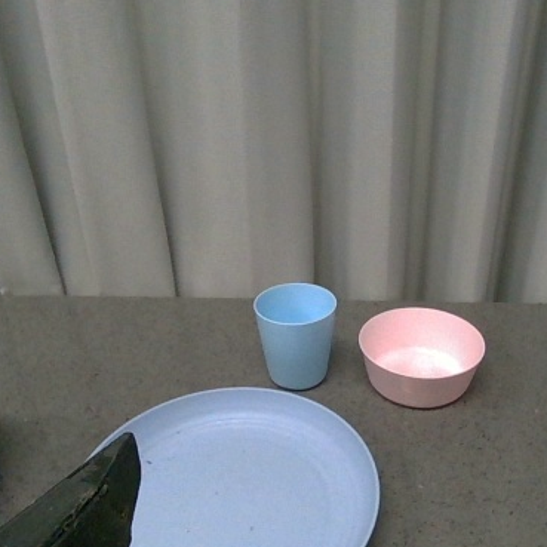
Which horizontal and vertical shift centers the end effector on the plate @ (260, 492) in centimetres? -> left 5.7 cm, then down 27.3 cm
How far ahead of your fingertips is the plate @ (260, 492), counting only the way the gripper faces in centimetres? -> ~24.6 cm
